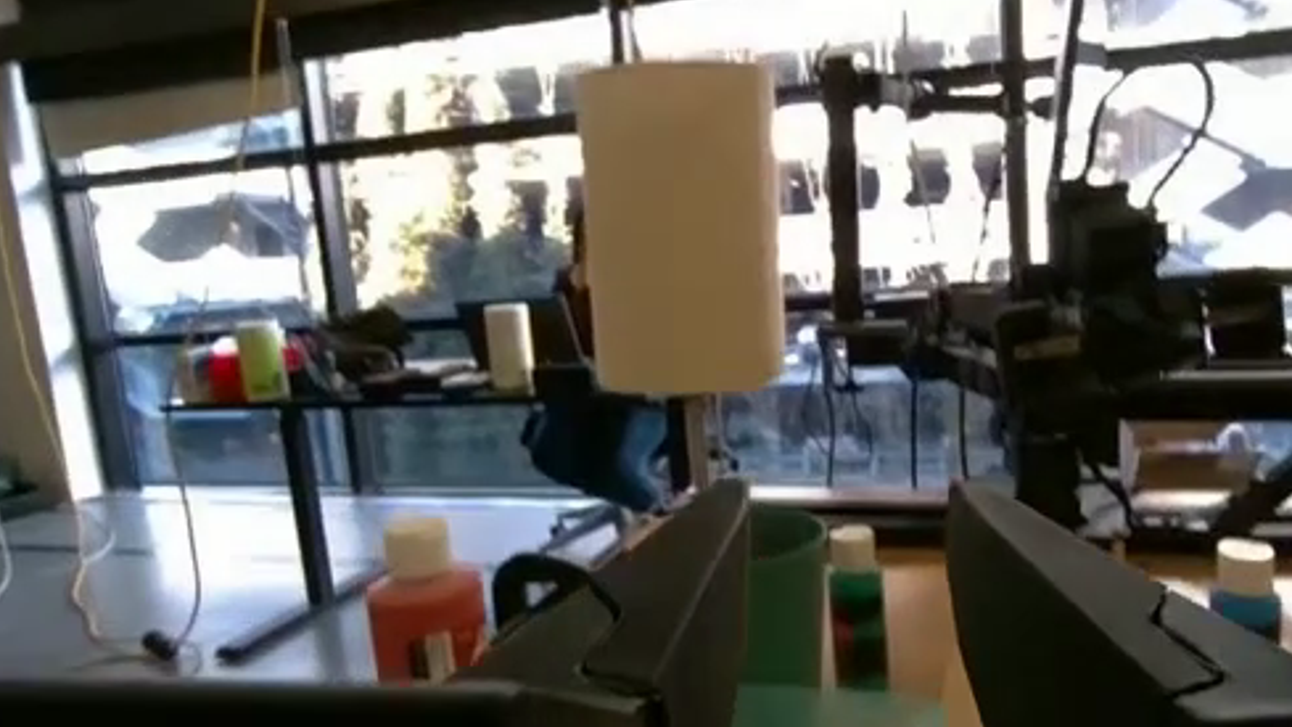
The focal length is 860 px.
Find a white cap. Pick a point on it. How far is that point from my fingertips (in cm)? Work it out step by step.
Where the fingertips would meet: pixel (845, 518), depth ≈ 11.0 cm
White cap: pixel (416, 535), depth ≈ 37.8 cm
Forward = object depth - fingertip depth = 37.8 - 11.0 = 26.8 cm
Right of the fingertips ≈ -16.5 cm
Down from the fingertips ≈ 5.5 cm
Total distance = √(forward² + right² + down²) = √(26.8² + (-16.5)² + 5.5²) = 31.9 cm
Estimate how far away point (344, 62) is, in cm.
382.0
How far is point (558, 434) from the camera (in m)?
2.574
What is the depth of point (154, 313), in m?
4.250
